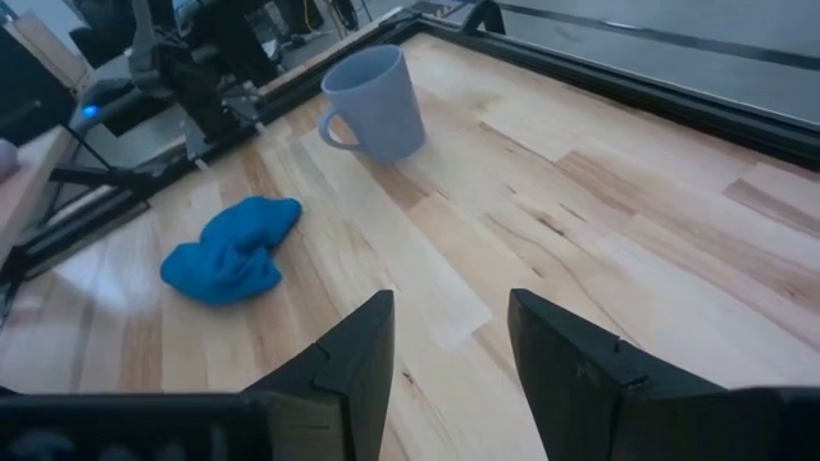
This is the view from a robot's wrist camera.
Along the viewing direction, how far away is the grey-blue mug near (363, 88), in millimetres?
Depth: 391 mm.
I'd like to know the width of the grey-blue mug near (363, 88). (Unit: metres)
Somewhere near 0.104 m.
